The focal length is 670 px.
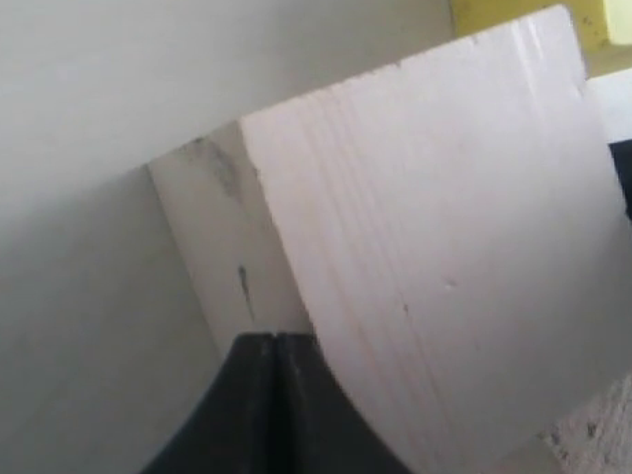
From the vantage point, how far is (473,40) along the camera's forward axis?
0.135m

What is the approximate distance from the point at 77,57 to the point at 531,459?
166 mm

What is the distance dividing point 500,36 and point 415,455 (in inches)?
3.29

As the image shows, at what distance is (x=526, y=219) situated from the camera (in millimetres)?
141

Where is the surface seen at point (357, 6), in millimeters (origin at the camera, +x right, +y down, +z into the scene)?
(13, -74, 216)

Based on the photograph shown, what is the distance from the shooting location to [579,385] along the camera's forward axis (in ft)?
0.482

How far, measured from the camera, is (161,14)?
0.617 ft

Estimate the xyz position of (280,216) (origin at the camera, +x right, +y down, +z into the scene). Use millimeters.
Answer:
(-6, -4, 118)

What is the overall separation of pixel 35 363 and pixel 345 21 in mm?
137

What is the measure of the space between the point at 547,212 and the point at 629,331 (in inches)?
1.33

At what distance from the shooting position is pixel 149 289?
186 mm

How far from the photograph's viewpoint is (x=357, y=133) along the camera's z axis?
124mm

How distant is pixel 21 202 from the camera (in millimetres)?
172

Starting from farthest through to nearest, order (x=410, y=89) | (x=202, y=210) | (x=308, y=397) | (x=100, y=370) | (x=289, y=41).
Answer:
1. (x=289, y=41)
2. (x=100, y=370)
3. (x=202, y=210)
4. (x=410, y=89)
5. (x=308, y=397)

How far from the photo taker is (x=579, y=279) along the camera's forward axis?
0.147 metres

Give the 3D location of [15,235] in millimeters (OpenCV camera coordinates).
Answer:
(-78, 0, 171)

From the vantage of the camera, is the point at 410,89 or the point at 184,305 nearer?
the point at 410,89

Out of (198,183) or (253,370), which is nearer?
(253,370)

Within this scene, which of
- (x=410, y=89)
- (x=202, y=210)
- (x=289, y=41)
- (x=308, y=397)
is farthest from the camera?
(x=289, y=41)

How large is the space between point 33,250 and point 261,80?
0.268ft

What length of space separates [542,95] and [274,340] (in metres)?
0.077

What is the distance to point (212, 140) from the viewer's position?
126 millimetres
